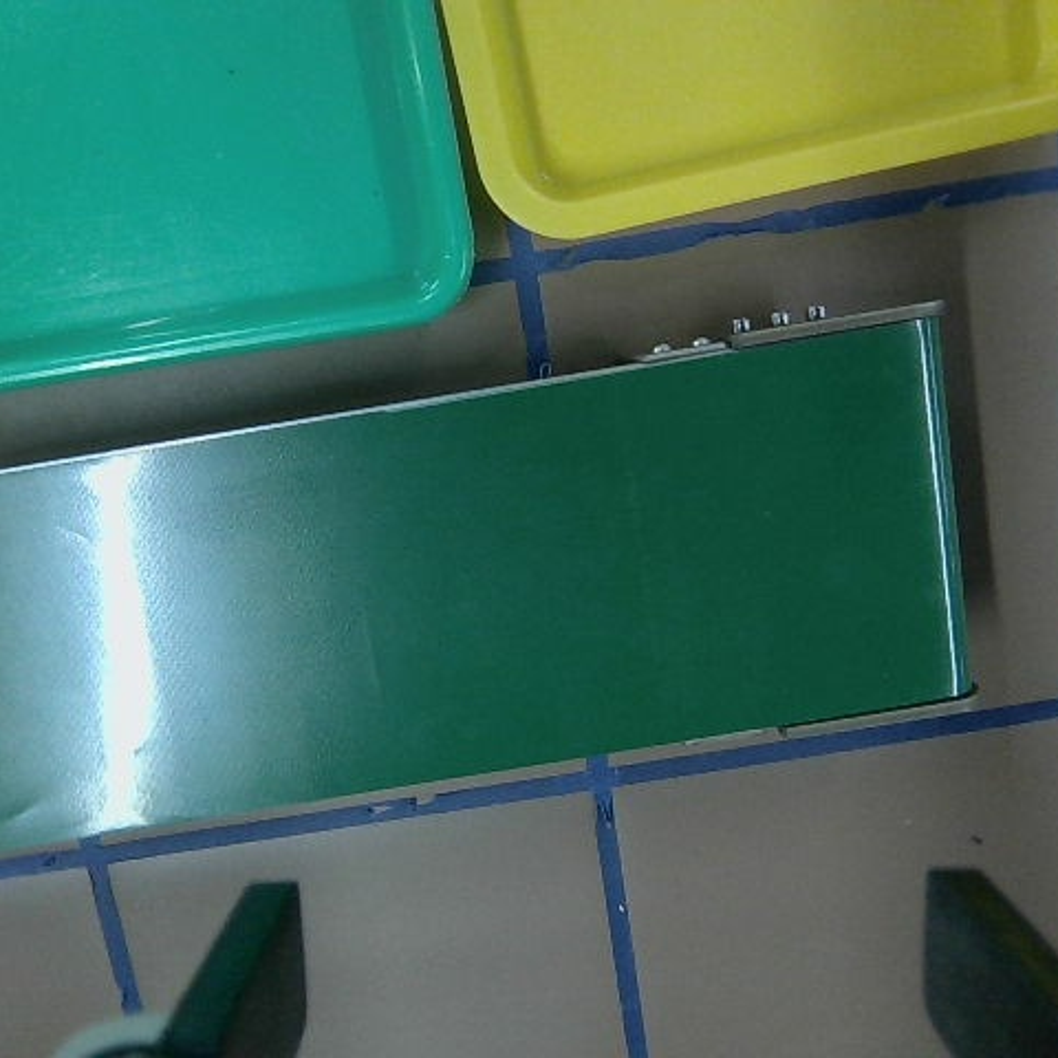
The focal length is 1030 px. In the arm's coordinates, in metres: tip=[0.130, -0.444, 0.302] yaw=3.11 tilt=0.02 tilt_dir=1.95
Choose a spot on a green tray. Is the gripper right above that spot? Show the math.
Green tray: at (78, 188)
Spot straight below the gripper: (559, 602)
Error right in the picture ~ -0.196 m
Error up in the picture ~ 0.170 m
Picture right, in the arm's axes = (cos(yaw), sin(yaw)) = (cos(3.11), sin(3.11)) = (-1.000, 0.032)
Picture up, in the arm's axes = (-sin(yaw), cos(yaw)) = (-0.032, -1.000)
Move = error right * picture right + error up * picture up = -0.196 * (-1.000, 0.032) + 0.170 * (-0.032, -1.000) = (0.191, -0.176) m
Target = tip + move = (0.130, -0.444) + (0.191, -0.176) = (0.321, -0.620) m
Length of the move = sqrt(0.191**2 + (-0.176)**2) = 0.260 m
Lined up (within 0.02 m)? 0.260 >= 0.02, so no
